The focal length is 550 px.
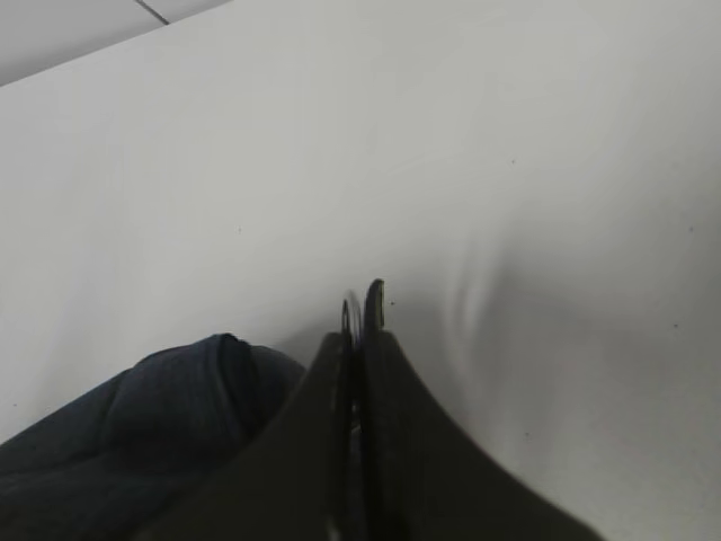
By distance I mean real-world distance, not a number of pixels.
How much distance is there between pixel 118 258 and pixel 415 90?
199 millimetres

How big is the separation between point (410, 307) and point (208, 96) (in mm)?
196

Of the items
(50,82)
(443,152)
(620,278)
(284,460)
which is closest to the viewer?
(284,460)

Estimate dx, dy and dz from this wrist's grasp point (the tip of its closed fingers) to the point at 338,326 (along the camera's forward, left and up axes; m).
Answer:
(0.111, 0.009, -0.007)

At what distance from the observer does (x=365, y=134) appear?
0.26 m

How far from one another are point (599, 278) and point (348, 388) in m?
0.12

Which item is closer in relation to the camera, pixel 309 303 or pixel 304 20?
pixel 309 303

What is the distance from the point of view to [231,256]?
274mm

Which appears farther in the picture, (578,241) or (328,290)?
(328,290)

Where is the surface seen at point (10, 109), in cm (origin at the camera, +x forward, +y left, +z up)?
(49.4, 31.2, 12.4)

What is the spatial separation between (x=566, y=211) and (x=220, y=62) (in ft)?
0.77

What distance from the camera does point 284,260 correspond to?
0.26m

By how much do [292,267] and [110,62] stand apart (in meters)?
0.27

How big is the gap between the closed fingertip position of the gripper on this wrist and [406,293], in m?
0.10

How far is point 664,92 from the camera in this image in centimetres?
18.9

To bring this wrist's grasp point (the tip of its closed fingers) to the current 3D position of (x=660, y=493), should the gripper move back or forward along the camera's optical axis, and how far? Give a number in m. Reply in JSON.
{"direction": "forward", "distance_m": 0.032}

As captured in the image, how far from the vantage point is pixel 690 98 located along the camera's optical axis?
7.21 inches

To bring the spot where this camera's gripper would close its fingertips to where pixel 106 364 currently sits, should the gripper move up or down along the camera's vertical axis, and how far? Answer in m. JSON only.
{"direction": "down", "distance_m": 0.037}

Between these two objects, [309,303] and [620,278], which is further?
[309,303]

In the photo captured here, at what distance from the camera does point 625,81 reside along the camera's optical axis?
19.9cm

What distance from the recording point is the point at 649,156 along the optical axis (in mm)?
185

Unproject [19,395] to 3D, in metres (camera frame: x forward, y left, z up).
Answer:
(0.340, 0.210, -0.088)

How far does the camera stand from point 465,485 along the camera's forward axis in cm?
6.6

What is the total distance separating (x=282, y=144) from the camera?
0.28 meters

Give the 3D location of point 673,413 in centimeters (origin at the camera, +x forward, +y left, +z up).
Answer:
(15.8, -8.8, -4.6)

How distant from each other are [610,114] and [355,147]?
0.11 metres

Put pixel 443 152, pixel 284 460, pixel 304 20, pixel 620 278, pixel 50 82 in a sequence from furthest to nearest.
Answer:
pixel 50 82 > pixel 304 20 > pixel 443 152 > pixel 620 278 > pixel 284 460
